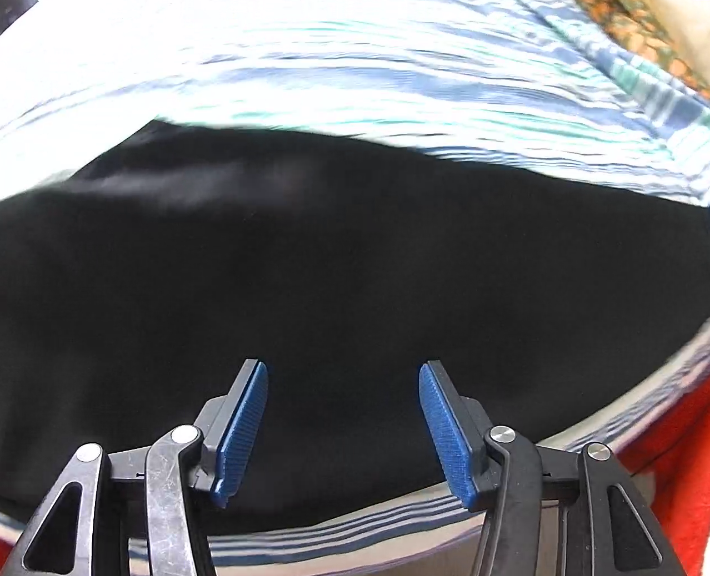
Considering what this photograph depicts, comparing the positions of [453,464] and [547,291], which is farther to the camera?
[547,291]

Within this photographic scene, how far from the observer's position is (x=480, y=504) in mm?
63

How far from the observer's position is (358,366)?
0.577 ft

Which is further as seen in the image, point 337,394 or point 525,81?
point 525,81

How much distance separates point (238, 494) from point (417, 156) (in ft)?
0.829

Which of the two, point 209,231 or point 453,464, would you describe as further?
point 209,231

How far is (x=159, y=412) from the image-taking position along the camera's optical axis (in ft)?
0.483

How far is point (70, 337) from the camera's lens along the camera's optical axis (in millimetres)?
151

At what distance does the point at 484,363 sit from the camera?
0.609ft

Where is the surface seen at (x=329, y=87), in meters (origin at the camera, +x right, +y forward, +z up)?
(-0.023, 0.286, 0.191)

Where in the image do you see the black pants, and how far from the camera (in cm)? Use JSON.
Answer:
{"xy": [290, 257], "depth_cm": 19.7}

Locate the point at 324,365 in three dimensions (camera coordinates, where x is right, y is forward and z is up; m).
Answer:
(-0.016, 0.173, -0.040)

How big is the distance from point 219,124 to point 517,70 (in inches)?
16.56

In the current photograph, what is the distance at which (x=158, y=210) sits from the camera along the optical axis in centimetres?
19.8

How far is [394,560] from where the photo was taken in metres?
0.136

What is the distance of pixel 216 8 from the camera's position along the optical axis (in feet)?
1.218

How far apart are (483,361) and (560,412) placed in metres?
0.064

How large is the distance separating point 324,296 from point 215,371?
0.072 m
